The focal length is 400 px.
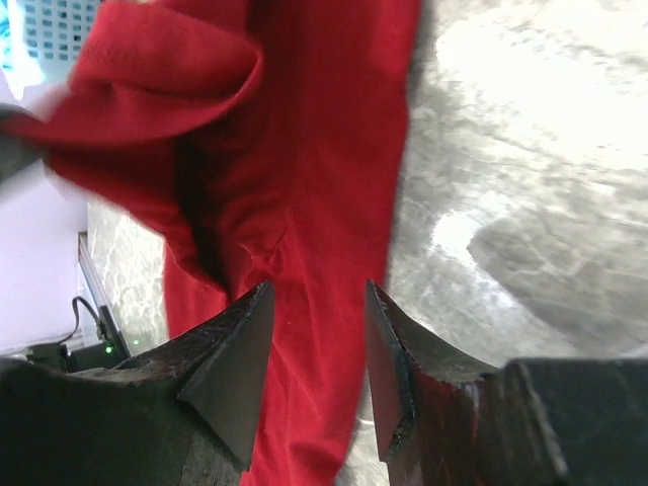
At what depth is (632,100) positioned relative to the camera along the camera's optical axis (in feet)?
0.39

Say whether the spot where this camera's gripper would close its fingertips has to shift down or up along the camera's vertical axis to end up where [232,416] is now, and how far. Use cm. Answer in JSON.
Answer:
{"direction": "down", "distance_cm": 2.2}

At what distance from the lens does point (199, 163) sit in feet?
0.99

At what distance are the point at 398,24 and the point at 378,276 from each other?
0.12 metres

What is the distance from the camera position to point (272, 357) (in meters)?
0.27

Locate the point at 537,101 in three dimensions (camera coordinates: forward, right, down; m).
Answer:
(0.140, 0.073, -0.049)

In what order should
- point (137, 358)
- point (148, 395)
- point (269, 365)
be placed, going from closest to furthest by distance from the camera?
point (148, 395)
point (137, 358)
point (269, 365)

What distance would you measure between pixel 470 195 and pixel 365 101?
6.8cm

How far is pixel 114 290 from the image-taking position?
651 mm

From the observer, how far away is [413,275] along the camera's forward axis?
0.19 metres

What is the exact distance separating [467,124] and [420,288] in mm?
76

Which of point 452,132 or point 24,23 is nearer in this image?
point 452,132

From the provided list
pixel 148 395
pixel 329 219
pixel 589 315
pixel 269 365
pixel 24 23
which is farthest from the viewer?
pixel 24 23

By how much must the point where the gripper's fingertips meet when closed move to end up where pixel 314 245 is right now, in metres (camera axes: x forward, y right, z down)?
(0.079, -0.005, -0.016)

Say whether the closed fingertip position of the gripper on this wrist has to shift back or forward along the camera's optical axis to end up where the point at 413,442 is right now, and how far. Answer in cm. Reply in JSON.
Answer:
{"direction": "back", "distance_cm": 8.8}

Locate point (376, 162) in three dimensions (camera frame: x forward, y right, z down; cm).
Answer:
(19.1, 2.1, -3.8)

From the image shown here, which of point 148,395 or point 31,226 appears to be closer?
point 148,395

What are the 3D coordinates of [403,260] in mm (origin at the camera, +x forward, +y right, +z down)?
(194, 35, 10)

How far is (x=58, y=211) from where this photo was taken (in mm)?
754

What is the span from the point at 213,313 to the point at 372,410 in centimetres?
17.7

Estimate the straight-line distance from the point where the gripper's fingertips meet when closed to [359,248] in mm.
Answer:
60

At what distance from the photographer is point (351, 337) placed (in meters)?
0.21

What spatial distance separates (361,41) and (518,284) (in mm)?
129

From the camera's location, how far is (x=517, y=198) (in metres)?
0.15

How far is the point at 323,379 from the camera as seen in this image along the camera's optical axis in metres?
0.22

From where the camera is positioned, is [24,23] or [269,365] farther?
[24,23]

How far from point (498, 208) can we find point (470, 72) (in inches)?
2.16
